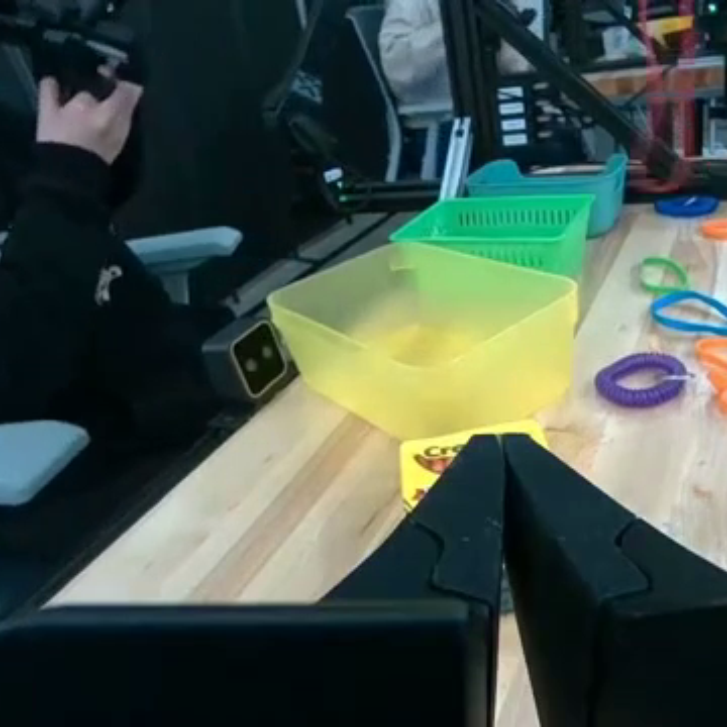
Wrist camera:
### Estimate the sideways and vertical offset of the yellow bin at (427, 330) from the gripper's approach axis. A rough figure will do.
Left by 3 cm; down by 10 cm.

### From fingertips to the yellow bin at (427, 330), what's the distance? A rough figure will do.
Roughly 40 cm.

